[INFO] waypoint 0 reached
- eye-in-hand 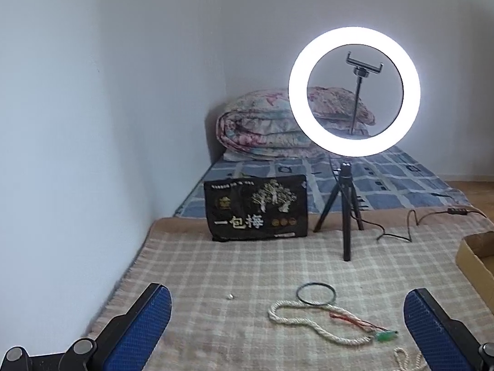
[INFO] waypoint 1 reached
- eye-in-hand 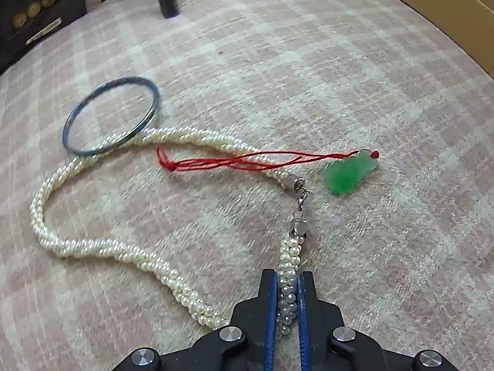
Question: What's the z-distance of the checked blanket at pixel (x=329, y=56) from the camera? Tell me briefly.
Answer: The checked blanket at pixel (x=329, y=56) appears at a camera distance of 18.0 cm.

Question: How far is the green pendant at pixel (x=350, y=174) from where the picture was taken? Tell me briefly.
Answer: The camera is separated from the green pendant at pixel (x=350, y=174) by 14.1 cm.

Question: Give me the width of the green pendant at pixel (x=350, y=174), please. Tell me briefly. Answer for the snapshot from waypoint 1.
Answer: To fit around the green pendant at pixel (x=350, y=174), the fingers should spread 1.6 cm.

